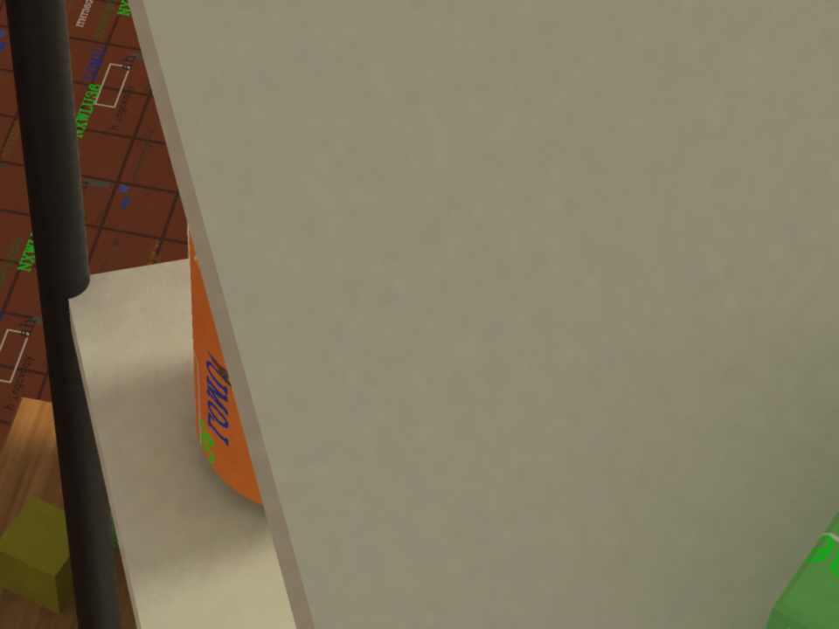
So how far away from us is the point at (229,111) in this picture? A rough figure will do. 35 centimetres
Need depth of the block at (38,556) from the camera. A rough figure will do. 97 centimetres
From the camera, how far is the point at (23,19)? A rough figure will do. 61 centimetres
Please tell me the depth of the point at (123,160) as seen from the camera. A rough figure will do. 217 centimetres
Depth of the point at (32,508) from the viewer? A rough figure will do. 98 centimetres
